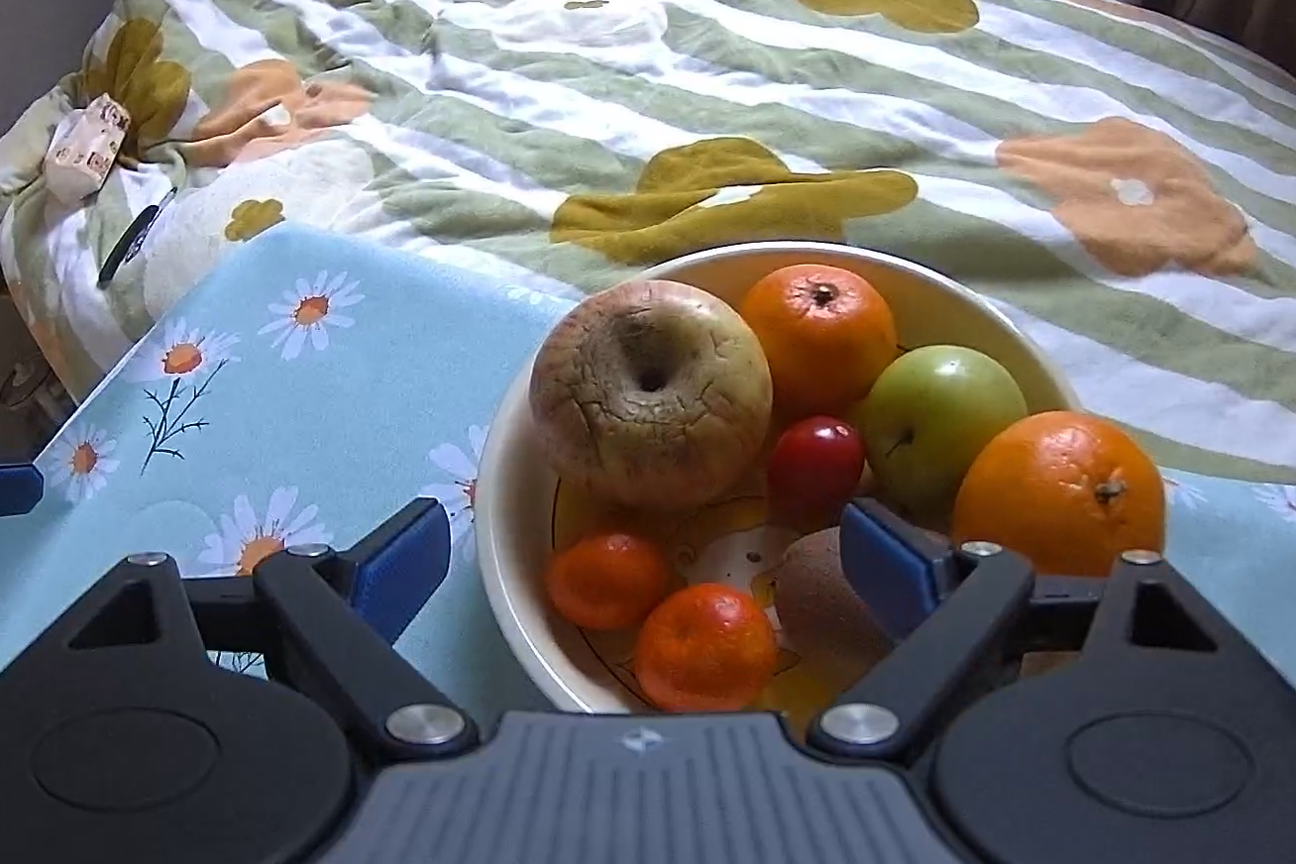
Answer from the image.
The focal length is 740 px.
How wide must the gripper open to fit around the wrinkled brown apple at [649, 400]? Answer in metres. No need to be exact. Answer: approx. 0.07 metres
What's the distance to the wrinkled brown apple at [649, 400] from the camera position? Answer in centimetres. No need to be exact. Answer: approx. 21 centimetres
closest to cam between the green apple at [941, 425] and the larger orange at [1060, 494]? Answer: the larger orange
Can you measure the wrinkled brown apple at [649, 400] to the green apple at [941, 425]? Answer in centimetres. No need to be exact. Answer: approx. 9 centimetres
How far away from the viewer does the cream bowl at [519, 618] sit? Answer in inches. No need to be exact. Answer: approx. 8 inches
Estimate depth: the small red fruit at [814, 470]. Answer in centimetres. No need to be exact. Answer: approx. 22 centimetres
